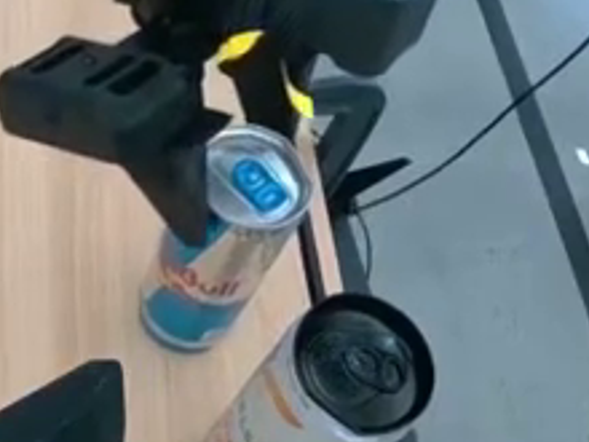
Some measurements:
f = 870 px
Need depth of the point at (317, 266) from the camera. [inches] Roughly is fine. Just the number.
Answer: 21
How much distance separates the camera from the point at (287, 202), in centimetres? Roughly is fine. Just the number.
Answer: 37
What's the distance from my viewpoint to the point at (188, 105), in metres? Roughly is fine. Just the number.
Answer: 0.29
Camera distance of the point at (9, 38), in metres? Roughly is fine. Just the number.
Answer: 0.53
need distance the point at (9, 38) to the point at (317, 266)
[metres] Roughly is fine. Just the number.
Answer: 0.23
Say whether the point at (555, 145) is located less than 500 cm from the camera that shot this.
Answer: Yep
